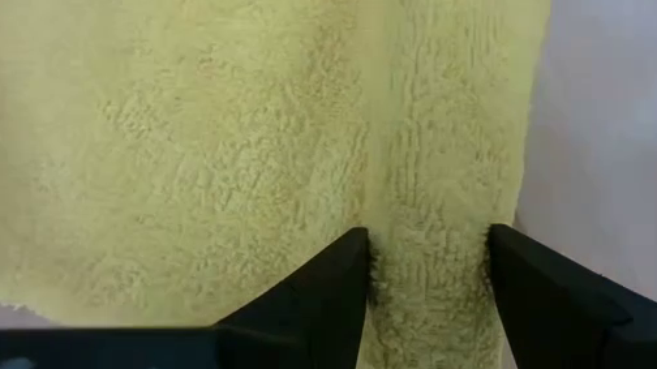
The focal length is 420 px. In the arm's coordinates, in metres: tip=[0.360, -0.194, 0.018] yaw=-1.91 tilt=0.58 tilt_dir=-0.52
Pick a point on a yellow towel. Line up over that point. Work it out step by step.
Yellow towel: pixel (248, 90)
Where the gripper would land: (425, 245)
Error right in the image ≈ -0.052 m
Error up in the image ≈ 0.047 m
Image right, in the arm's axes = (cos(yaw), sin(yaw)) = (cos(-1.91), sin(-1.91)) = (-0.333, -0.943)
Image up, in the arm's axes = (-sin(yaw), cos(yaw)) = (0.943, -0.333)
Move = error right × image right + error up × image up = -0.052 × (-0.333, -0.943) + 0.047 × (0.943, -0.333) = (0.062, 0.033) m
Goal = tip + move = (0.360, -0.194) + (0.062, 0.033) = (0.422, -0.161) m
Length of the move = √(0.062² + 0.033²) = 0.070 m
Lined up already (within 0.02 m)? 0.070 ≥ 0.02, so no
